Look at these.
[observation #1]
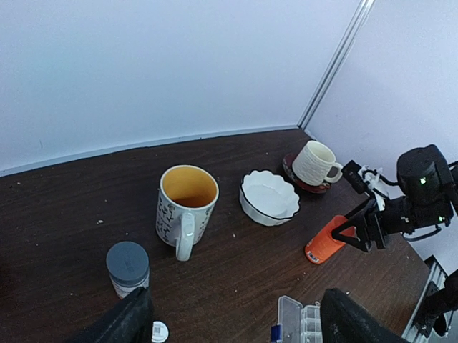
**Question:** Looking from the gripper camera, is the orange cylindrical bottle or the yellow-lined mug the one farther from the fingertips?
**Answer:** orange cylindrical bottle

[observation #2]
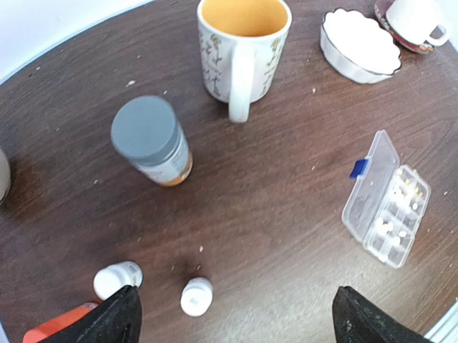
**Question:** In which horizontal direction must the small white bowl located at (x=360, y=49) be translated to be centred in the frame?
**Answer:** left

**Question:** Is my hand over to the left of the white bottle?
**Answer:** no

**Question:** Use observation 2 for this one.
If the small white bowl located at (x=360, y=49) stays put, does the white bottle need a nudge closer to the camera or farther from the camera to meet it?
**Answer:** farther

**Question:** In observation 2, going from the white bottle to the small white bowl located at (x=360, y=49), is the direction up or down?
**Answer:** up

